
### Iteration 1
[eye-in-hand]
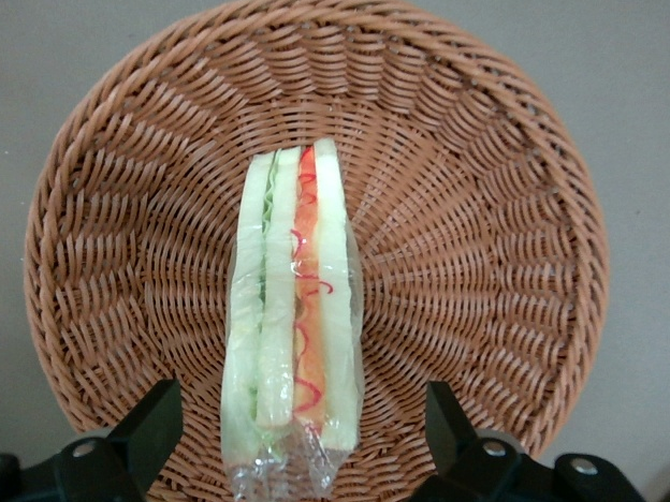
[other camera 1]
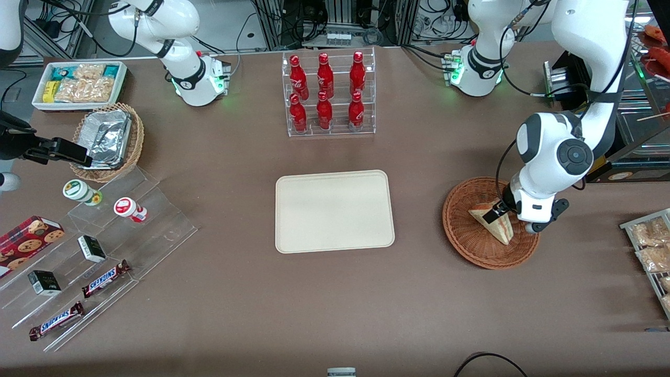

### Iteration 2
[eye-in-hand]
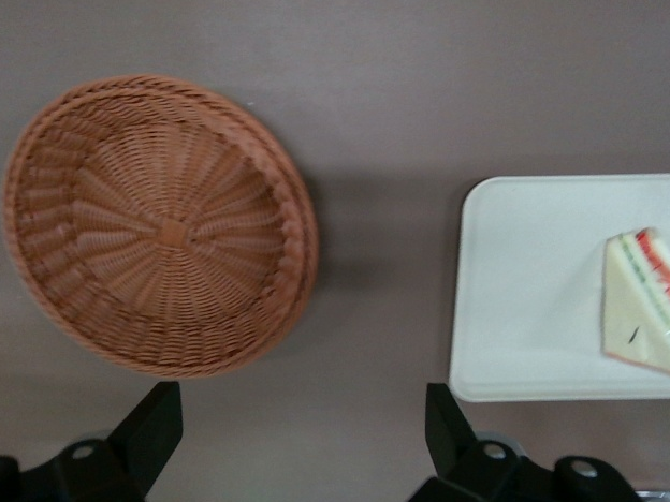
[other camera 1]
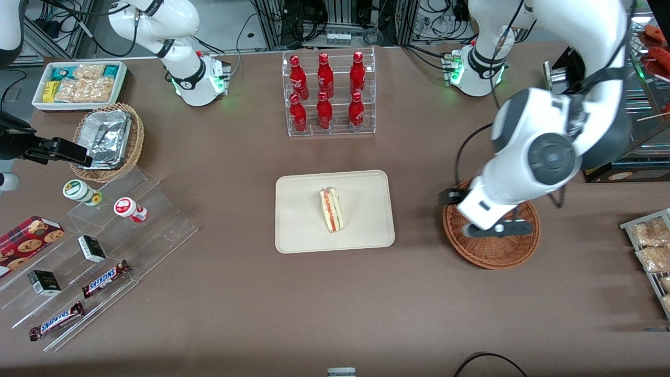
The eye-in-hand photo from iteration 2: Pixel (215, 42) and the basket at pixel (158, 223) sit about 7 inches from each other.
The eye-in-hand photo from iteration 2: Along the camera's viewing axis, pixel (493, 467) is 4 inches out.
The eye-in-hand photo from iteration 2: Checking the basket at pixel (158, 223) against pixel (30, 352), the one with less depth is the basket at pixel (158, 223).
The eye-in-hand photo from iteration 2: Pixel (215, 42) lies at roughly 15 inches from the camera.
